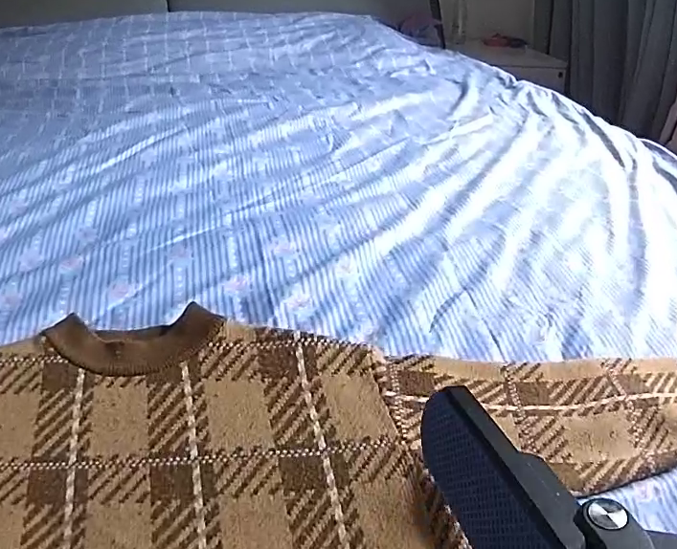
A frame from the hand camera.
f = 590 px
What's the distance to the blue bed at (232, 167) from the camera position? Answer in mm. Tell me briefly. From where the picture was taken, the blue bed at (232, 167) is about 761 millimetres away.
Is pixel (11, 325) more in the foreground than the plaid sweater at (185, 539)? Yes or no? no
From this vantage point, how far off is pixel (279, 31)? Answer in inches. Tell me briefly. The range from the camera to pixel (279, 31) is 58.3 inches.
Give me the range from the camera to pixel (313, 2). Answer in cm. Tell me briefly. Pixel (313, 2) appears at a camera distance of 176.8 centimetres.
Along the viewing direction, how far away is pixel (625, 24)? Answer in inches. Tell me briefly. The estimated depth of pixel (625, 24) from the camera is 73.1 inches.
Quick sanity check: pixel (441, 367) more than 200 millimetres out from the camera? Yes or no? yes
